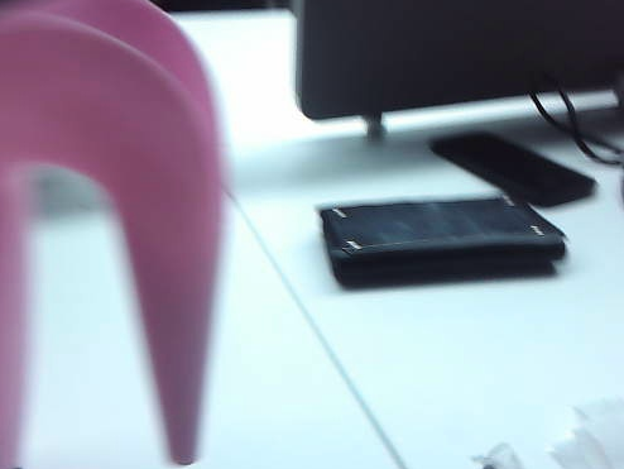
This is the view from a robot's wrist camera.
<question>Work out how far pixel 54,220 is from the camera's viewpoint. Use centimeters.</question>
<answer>47.0 centimeters</answer>
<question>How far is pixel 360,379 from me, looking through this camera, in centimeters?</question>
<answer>32.6 centimeters</answer>
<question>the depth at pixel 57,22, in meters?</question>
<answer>0.131 meters</answer>
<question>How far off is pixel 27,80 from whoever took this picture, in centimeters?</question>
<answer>13.4 centimeters</answer>
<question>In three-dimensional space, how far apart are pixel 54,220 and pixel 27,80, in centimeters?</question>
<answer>36.5 centimeters</answer>
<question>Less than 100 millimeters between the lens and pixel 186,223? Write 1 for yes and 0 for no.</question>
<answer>0</answer>
